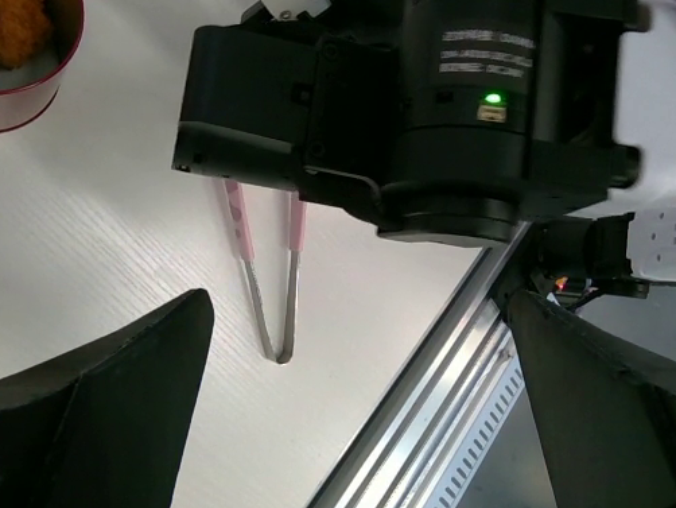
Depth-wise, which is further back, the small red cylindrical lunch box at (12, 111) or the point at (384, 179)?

The small red cylindrical lunch box at (12, 111).

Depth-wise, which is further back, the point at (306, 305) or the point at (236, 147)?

The point at (306, 305).

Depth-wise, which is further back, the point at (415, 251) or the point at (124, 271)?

The point at (415, 251).

